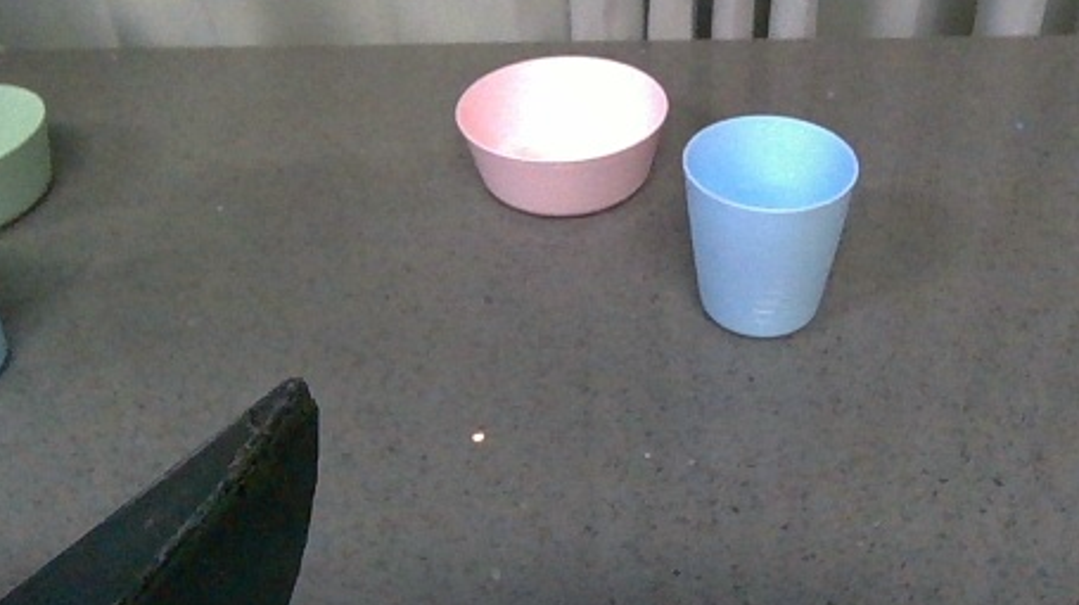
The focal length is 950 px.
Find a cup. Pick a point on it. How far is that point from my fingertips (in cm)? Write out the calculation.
Where the fingertips would meet: at (700, 401), depth ≈ 10.0 cm
Cup: at (771, 179), depth ≈ 45.6 cm
Forward = object depth - fingertip depth = 45.6 - 10.0 = 35.6 cm
Right of the fingertips ≈ 6.2 cm
Down from the fingertips ≈ -2.7 cm
Straight-line distance = √(forward² + right² + down²) = √(35.6² + 6.2² + (-2.7)²) = 36.2 cm
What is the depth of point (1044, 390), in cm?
40.5
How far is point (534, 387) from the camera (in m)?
0.41
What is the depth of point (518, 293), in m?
0.47
